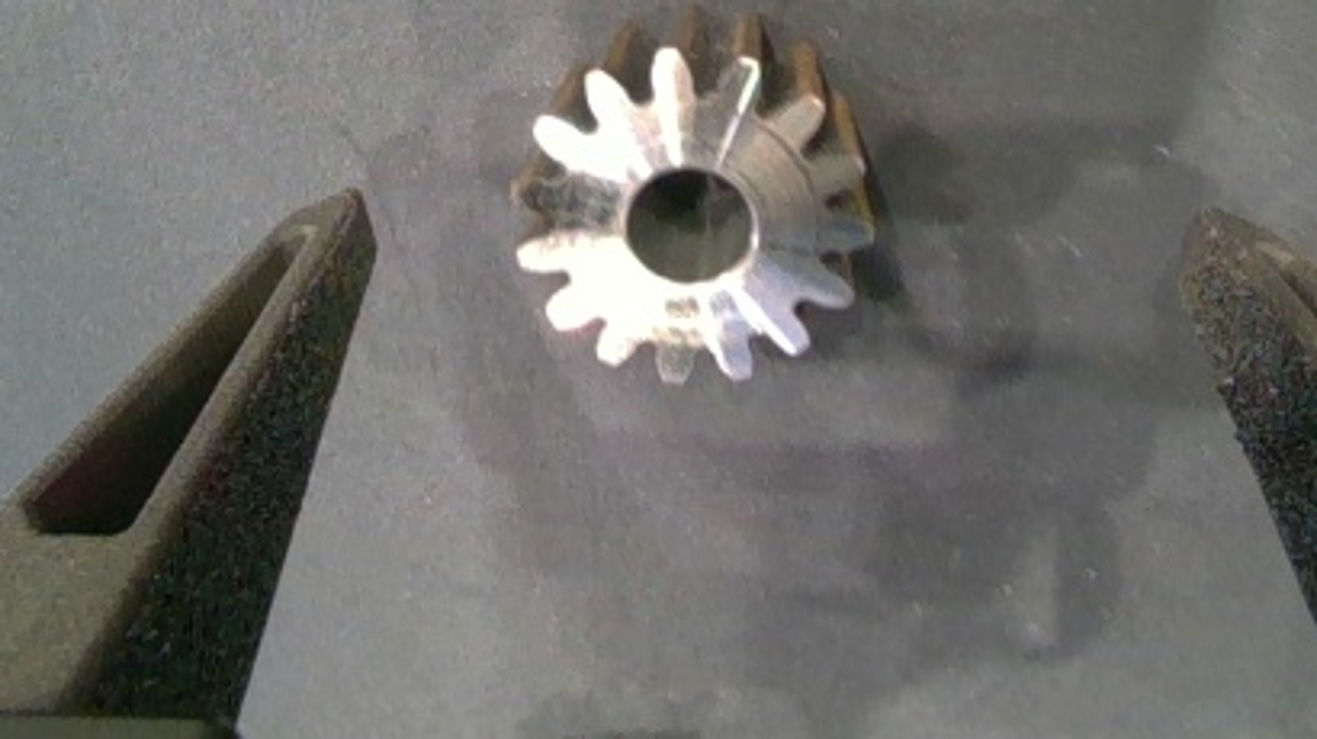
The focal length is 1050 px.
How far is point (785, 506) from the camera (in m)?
0.171
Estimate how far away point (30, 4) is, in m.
0.141
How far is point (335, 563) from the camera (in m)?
0.181
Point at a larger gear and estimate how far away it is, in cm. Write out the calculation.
Location: (692, 236)
Edges: (532, 202), (871, 233)
Apparent span = sqrt((871 - 532)**2 + (233 - 202)**2) = 340 px
True span ~ 4.0 cm
Depth = focal length * true span / apparent span = 1050 * 4.0 / 340 = 12.4 cm
